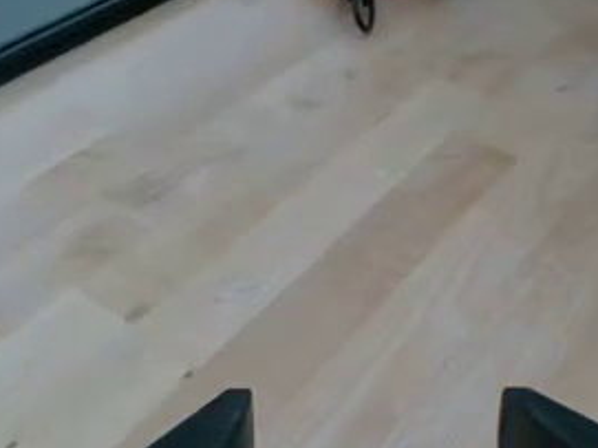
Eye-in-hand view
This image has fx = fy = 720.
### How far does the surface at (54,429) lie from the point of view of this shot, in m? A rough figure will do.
0.32 metres.

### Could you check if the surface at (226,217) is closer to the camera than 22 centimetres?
no

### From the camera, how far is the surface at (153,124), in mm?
Roughly 507 millimetres from the viewpoint.

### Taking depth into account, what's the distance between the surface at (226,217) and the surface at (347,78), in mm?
Roughly 177 millimetres in a straight line.

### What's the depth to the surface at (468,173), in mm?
About 460 millimetres.

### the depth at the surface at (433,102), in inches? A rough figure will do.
It's roughly 21 inches from the lens.

